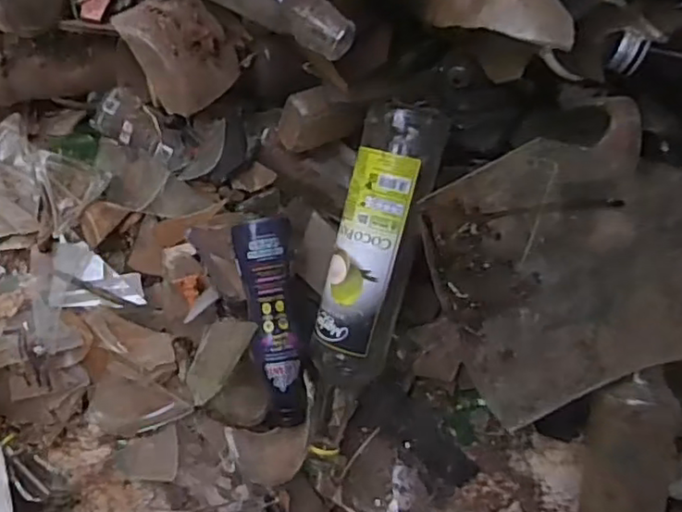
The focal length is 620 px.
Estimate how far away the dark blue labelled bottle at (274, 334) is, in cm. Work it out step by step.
Edges: (258, 218), (285, 427)
Physical size ≈ 16.2 cm
Size in pixels = √((285 − 258)² + (427 − 218)²) = 211 px
Distance from the camera = focal length × physical size ÷ size in pixels = 620 × 16.2 ÷ 211 = 47.6 cm
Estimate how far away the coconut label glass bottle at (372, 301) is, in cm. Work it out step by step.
Edges: (413, 105), (316, 455)
Physical size ≈ 27.3 cm
Size in pixels = √((413 − 316)² + (455 − 105)²) = 363 px
Distance from the camera = focal length × physical size ÷ size in pixels = 620 × 27.3 ÷ 363 = 46.6 cm
